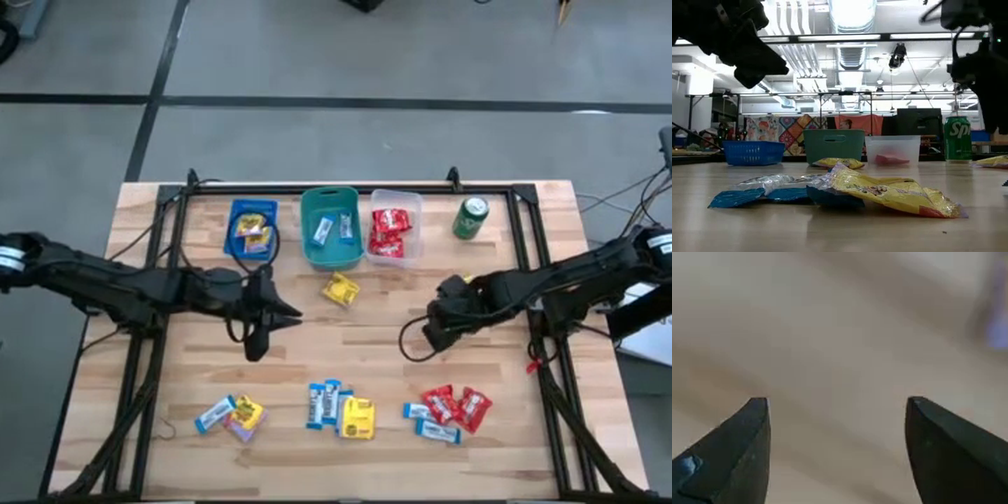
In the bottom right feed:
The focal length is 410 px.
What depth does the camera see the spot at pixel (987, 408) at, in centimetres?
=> 17.8 cm.
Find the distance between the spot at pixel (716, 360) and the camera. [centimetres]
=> 16.7 cm.
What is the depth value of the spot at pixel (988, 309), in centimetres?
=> 16.8 cm.
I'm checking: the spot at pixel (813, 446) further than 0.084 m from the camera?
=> Yep.
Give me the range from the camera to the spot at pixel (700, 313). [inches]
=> 6.4 in.
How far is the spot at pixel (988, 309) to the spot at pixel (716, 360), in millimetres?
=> 112 mm.
